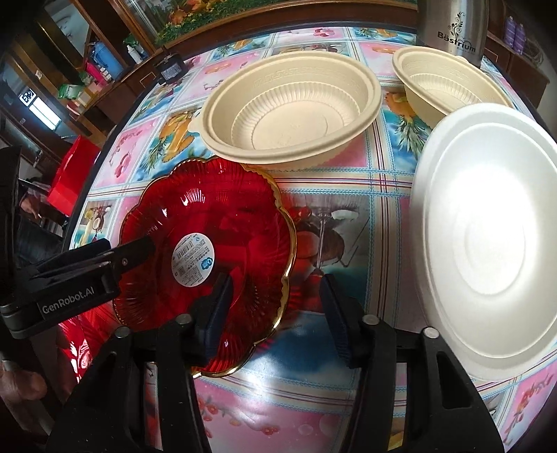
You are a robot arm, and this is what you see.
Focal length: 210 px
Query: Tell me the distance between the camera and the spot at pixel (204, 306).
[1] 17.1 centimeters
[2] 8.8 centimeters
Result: [2]
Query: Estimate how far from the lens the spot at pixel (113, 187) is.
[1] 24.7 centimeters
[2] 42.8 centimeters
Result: [1]
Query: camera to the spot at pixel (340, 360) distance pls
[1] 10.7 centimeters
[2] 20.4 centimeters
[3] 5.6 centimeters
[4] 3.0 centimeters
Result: [1]
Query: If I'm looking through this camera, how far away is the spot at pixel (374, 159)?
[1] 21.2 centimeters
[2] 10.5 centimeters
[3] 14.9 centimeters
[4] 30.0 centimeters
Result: [3]
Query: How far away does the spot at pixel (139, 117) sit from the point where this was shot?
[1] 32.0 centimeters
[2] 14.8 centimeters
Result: [1]
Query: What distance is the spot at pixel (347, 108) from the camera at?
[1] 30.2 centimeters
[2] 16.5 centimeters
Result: [2]
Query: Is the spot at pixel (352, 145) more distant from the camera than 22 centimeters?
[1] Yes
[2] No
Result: [2]
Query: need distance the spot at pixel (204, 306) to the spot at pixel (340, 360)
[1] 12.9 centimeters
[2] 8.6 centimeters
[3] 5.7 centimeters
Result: [2]
